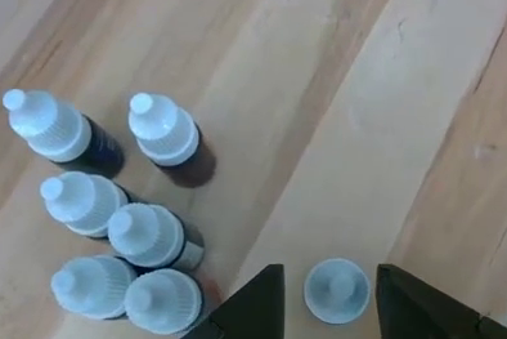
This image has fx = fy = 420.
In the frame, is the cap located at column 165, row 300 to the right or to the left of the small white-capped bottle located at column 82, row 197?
right
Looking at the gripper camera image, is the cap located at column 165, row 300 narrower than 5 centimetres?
yes
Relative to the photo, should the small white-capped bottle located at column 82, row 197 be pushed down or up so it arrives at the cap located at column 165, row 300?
down
